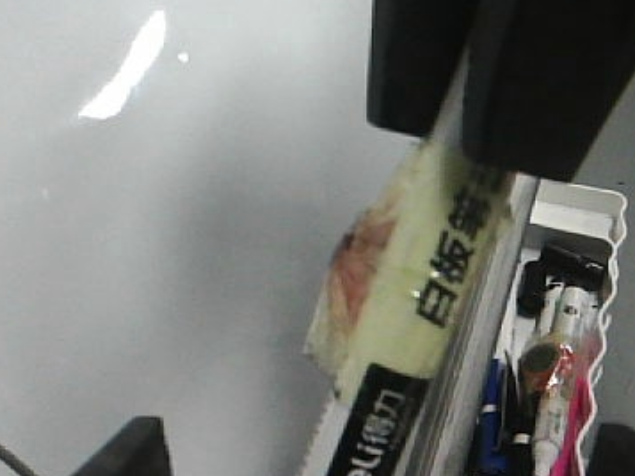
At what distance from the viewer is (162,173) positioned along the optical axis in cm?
25.1

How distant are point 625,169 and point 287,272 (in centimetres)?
138.4

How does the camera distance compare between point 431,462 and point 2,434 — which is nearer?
point 2,434

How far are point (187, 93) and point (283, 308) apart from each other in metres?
0.071

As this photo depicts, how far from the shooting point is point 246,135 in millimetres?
276

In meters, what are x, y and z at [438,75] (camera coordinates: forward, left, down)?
(0.137, -0.019, -0.026)

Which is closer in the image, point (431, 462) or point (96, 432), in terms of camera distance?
point (96, 432)

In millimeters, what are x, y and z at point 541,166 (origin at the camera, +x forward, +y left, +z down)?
(129, -34, -11)

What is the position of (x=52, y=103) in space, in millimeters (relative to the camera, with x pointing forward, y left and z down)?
(236, 69, -35)

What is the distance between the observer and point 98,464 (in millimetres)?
97

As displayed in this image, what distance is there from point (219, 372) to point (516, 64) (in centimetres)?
14.9

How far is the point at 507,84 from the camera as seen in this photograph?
4.76 inches

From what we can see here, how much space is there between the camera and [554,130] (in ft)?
0.416

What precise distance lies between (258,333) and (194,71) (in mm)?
82

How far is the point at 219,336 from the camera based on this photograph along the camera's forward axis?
0.248 meters

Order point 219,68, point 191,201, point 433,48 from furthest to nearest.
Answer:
1. point 219,68
2. point 191,201
3. point 433,48

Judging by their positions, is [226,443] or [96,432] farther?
[226,443]

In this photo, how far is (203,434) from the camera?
9.27 inches

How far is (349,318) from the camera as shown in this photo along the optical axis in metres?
0.143

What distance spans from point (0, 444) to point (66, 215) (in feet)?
0.192

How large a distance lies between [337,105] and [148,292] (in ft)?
0.345

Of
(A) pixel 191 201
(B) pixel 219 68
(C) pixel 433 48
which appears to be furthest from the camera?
(B) pixel 219 68

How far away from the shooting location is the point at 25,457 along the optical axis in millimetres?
206
